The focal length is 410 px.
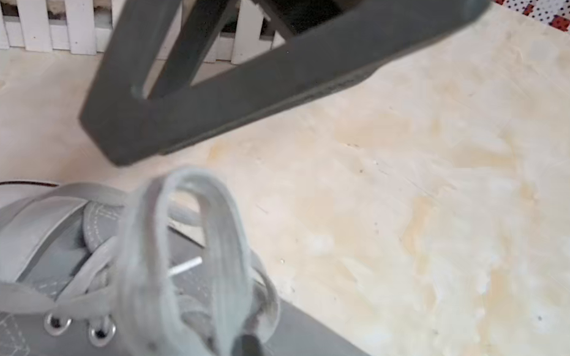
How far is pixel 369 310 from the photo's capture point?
0.746 ft

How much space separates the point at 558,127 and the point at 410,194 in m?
0.18

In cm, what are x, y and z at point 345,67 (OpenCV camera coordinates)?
(1.1, -2.0, 8.1)

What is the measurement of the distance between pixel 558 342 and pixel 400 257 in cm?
8.3

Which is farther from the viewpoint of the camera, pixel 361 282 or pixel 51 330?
pixel 361 282

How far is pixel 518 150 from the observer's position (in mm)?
346

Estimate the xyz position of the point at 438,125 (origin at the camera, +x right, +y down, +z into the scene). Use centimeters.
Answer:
(11.6, -4.1, 34.3)

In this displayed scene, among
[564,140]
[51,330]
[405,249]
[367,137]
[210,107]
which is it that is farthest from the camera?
[564,140]

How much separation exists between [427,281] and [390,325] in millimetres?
37

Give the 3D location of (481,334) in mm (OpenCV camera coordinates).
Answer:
(96, 72, 237)

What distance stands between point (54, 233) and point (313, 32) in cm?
13.5

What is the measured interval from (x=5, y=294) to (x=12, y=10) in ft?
0.71

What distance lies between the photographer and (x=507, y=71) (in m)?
0.42

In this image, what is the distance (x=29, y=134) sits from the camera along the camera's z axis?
0.23 m

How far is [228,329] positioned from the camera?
0.10m

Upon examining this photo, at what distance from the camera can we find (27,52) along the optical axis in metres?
0.28

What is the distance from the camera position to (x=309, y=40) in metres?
0.08

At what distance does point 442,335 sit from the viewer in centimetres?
23.0

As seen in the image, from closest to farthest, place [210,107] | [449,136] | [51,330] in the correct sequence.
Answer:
[210,107]
[51,330]
[449,136]

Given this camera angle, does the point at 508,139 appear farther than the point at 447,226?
Yes

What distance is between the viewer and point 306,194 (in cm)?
26.3

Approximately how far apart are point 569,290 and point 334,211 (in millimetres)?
136

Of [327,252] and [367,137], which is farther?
[367,137]
